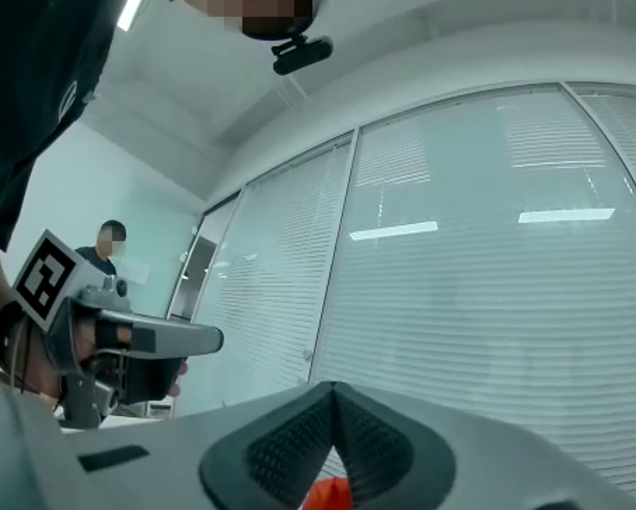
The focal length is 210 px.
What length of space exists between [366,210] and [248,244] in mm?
828

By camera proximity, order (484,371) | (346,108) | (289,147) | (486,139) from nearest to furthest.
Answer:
(484,371) → (486,139) → (346,108) → (289,147)

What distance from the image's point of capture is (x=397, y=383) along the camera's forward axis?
496 mm

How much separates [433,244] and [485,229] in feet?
0.562

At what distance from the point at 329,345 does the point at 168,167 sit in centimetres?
273.0

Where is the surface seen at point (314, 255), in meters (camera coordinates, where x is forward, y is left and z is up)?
(0.926, 0.016, -0.002)

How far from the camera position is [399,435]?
52mm

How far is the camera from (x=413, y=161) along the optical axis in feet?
2.739

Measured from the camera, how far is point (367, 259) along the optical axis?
2.455 ft

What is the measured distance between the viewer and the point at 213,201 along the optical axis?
7.732 ft

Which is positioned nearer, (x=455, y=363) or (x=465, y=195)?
(x=455, y=363)

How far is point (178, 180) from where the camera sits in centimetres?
229.2

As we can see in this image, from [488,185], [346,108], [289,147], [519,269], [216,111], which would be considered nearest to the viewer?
[519,269]

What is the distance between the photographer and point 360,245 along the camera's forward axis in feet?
2.614

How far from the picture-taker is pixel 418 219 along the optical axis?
2.300 feet

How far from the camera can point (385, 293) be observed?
0.649 meters

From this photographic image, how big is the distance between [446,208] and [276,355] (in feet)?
2.789

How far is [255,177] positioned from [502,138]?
5.676 feet

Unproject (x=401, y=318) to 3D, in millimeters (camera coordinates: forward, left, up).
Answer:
(580, -248, -187)

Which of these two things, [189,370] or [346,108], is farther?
[346,108]

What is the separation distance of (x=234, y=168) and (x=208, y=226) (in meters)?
0.781

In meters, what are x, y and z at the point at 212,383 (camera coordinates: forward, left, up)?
(0.980, 0.599, -0.689)

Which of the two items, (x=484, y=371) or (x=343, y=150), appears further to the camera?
(x=343, y=150)
